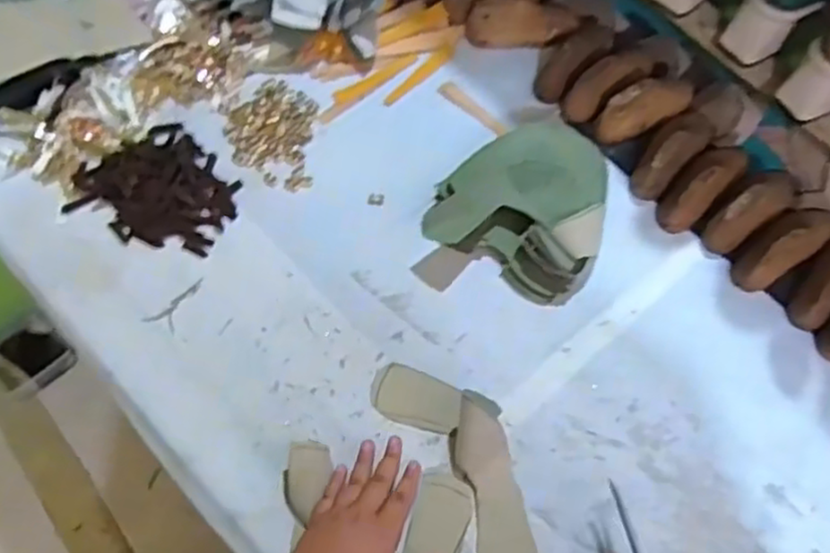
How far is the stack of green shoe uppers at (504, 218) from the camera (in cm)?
74.5
